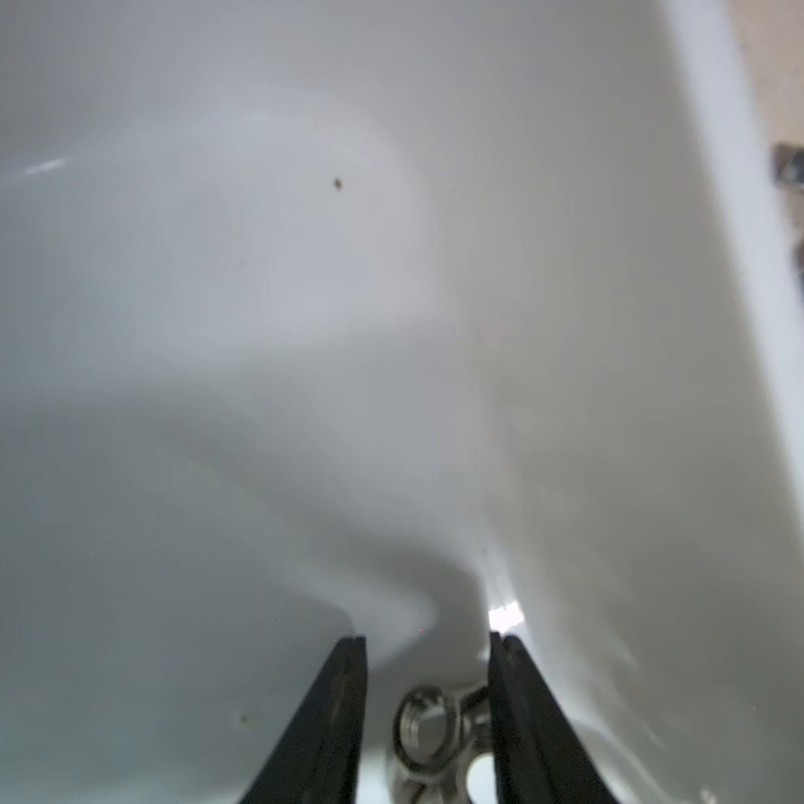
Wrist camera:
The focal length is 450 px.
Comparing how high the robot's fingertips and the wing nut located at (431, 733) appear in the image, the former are higher.
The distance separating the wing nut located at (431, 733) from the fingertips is 1.4 cm.
